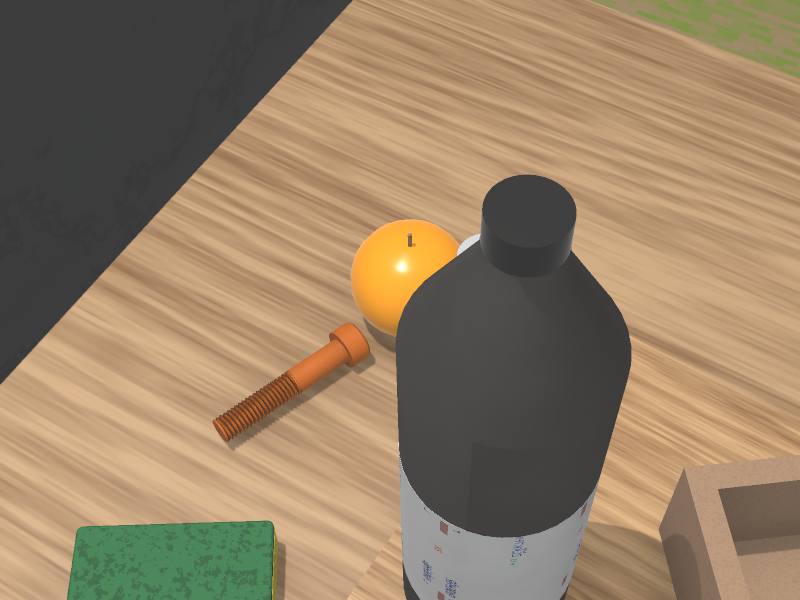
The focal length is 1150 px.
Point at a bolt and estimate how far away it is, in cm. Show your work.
Location: (296, 380)
Endpoints: (218, 432), (363, 335)
Apparent span = √((363 - 218)² + (432 - 335)²) = 174 px
Physical span ≈ 10.2 cm
Distance from the camera = focal length × physical span / apparent span = 1150 × 10.2 / 174 = 67.4 cm
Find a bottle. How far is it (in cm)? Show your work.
Location: (506, 404)
Endpoints: (397, 387), (625, 387)
Apparent span = 625 - 397 = 228 px
Physical span ≈ 8.3 cm
Distance from the camera = focal length × physical span / apparent span = 1150 × 8.3 / 228 = 41.9 cm
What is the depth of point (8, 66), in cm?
64.5
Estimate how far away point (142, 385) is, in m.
0.696
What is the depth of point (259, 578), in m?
0.598
